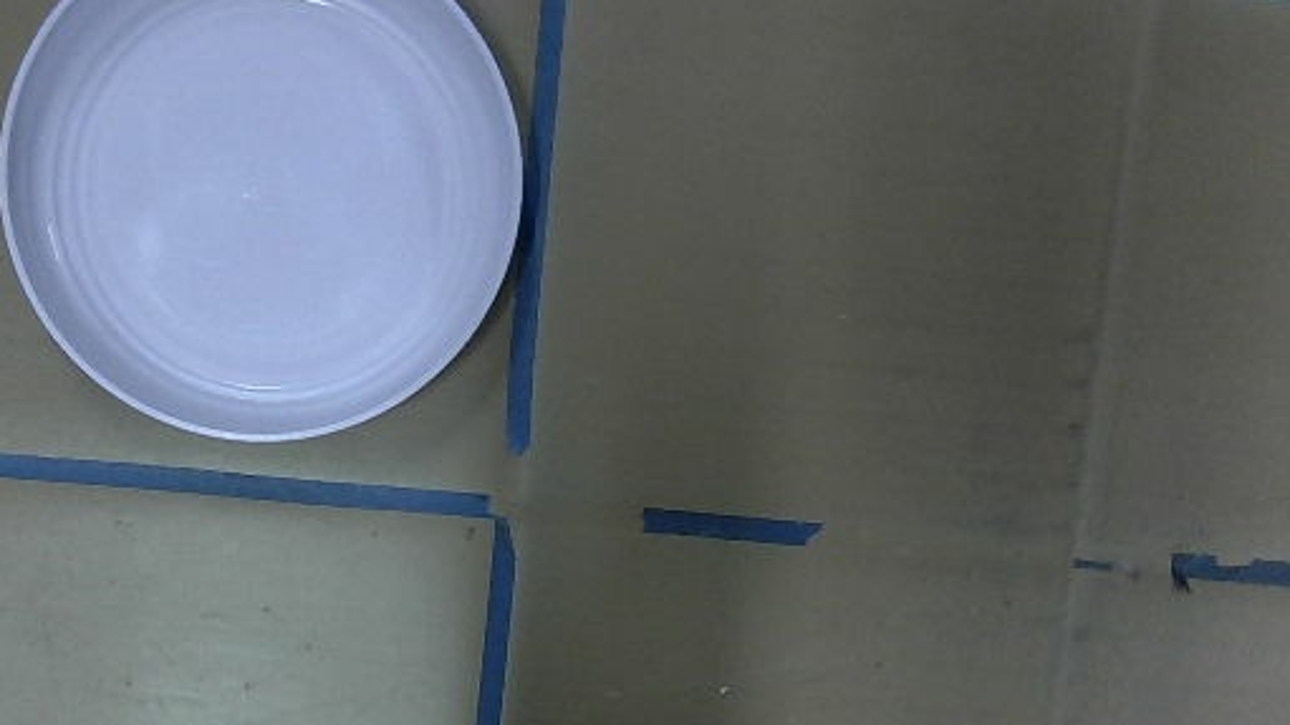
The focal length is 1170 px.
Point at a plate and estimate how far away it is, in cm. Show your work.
Pixel: (261, 142)
Endpoints: (1, 178), (521, 178)
Apparent span = 521 - 1 = 520 px
Physical span ~ 20.0 cm
Distance from the camera = focal length * physical span / apparent span = 1170 * 20.0 / 520 = 45.0 cm
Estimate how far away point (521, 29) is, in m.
0.466
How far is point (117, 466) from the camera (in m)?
0.479
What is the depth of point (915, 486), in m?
0.485
